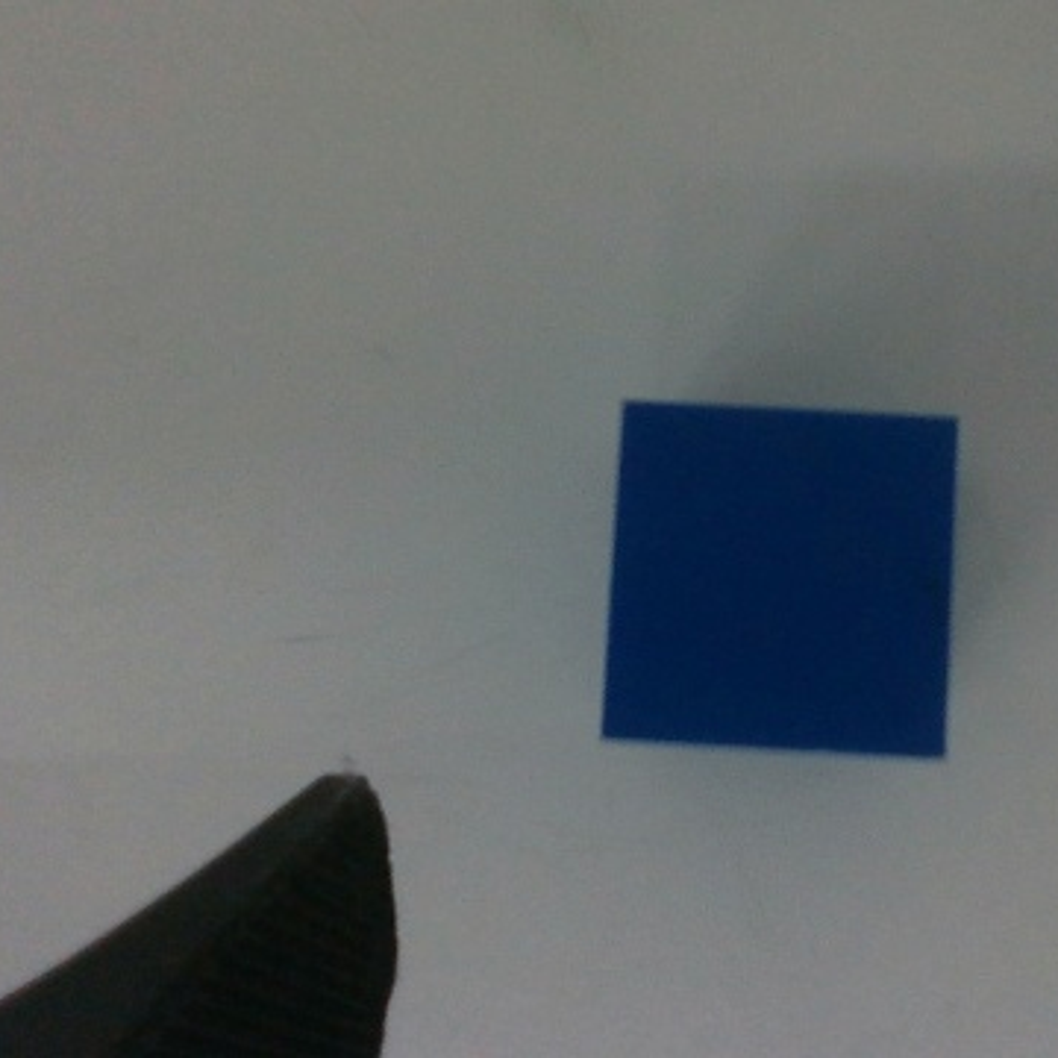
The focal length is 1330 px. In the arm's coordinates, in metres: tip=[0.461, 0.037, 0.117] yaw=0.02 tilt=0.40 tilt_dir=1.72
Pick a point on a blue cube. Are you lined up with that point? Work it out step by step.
Blue cube: pixel (780, 577)
Going straight down, the gripper lands at: (793, 773)
Gap right in the image ≈ -0.002 m
Gap up in the image ≈ 0.028 m
Image right, in the arm's axes = (cos(yaw), sin(yaw)) = (cos(0.02), sin(0.02)) = (1.000, 0.020)
Image up, in the arm's axes = (-sin(yaw), cos(yaw)) = (-0.020, 1.000)
Move = gap right * image right + gap up * image up = -0.002 * (1.000, 0.020) + 0.028 * (-0.020, 1.000) = (-0.003, 0.028) m
New position = tip + move = (0.461, 0.037) + (-0.003, 0.028) = (0.458, 0.065) m
Distance to move = sqrt((-0.003)^2 + 0.028^2) = 0.028 m
Lined up (within 0.02 m)? 0.028 >= 0.02, so no
